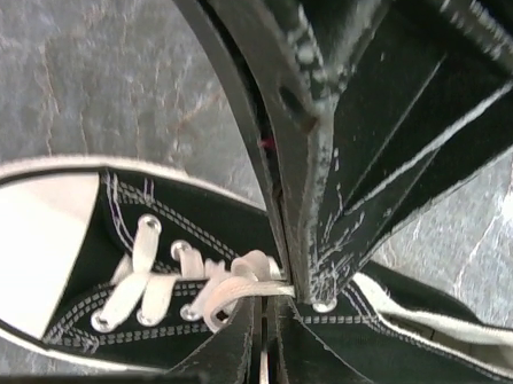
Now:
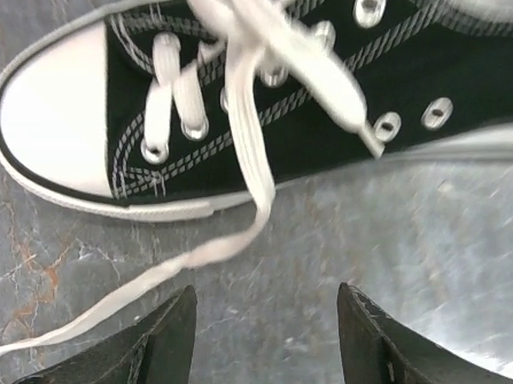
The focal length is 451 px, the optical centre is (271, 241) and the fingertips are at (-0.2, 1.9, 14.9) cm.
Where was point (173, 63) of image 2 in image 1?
[151, 251]
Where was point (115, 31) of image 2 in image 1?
[108, 194]
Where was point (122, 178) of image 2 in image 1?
[60, 332]
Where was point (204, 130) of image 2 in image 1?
[156, 322]
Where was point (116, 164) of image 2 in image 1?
[62, 322]
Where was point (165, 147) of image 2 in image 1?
[116, 324]
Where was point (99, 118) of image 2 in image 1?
[61, 273]
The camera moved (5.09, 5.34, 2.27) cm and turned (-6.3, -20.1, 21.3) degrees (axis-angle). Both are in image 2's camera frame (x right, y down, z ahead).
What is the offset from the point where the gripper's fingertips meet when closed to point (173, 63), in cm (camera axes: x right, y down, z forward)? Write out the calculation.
Same point in image 1: (151, 251)
Lens distortion: small
Without the rotation = (151, 251) rotated by (6.3, 20.1, -21.3) degrees = (311, 215)
Parallax in y = 215 − 63 = 152 px
Pixels from centre = 215 − 241 = -26 px
Depth = (focal length × move down − pixels from centre × move ahead) ÷ parallax = (451 × 5.34 − (-26) × 2.27) ÷ 152 = (2408.34 − (-59.02)) ÷ 152 = 2467.36 ÷ 152 = 16.2 cm
Right of the camera = (x − centre x) × depth ÷ focal length = (173 − 271) × 16.2 ÷ 451 = -3.5 cm
Down from the camera = (y − centre y) × depth ÷ focal length = (63 − 241) × 16.2 ÷ 451 = -6.4 cm
From the fingertips = (right, down, depth) − fingertips = (-3.5, -6.4, 16.2) − (-0.2, 1.9, 14.9) = (-3.3, -8.3, 1.3) cm
If I closed now, would that point be between the fingertips? no
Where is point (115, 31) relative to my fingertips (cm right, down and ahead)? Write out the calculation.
Same point in image 1: (108, 194)
Lens distortion: small
Without the rotation = (108, 194) rotated by (6.3, 20.1, -21.3) degrees = (254, 180)
Parallax in y = 180 − 31 = 149 px
Pixels from centre = 180 − 241 = -61 px
Depth = (focal length × move down − pixels from centre × move ahead) ÷ parallax = (451 × 5.34 − (-61) × 2.27) ÷ 149 = (2408.34 − (-138.47)) ÷ 149 = 2546.81 ÷ 149 = 17.1 cm
Right of the camera = (x − centre x) × depth ÷ focal length = (115 − 271) × 17.1 ÷ 451 = -5.9 cm
Down from the camera = (y − centre y) × depth ÷ focal length = (31 − 241) × 17.1 ÷ 451 = -8.0 cm
From the fingertips = (right, down, depth) − fingertips = (-5.9, -8.0, 17.1) − (-0.2, 1.9, 14.9) = (-5.7, -9.9, 2.2) cm
If I closed now, would that point be between the fingertips? no
